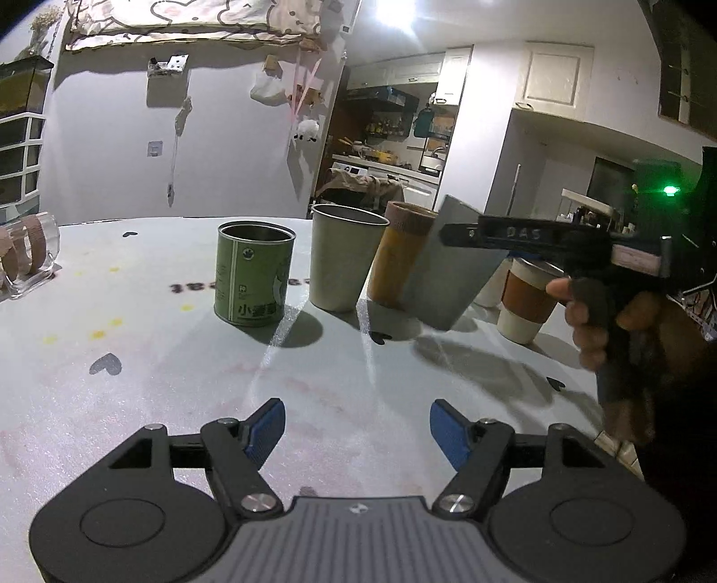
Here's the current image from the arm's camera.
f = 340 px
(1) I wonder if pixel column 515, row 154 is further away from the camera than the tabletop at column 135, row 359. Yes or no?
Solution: yes
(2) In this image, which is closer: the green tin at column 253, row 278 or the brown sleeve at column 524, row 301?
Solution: The green tin is closest.
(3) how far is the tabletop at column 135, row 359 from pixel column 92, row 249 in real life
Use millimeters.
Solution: About 317 millimeters.
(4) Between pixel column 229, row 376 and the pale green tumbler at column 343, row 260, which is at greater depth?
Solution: The pale green tumbler at column 343, row 260 is further away.
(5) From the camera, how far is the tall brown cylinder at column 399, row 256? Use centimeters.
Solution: The camera is 38.5 centimeters from the tall brown cylinder at column 399, row 256.
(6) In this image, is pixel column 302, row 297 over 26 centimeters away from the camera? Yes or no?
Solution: yes
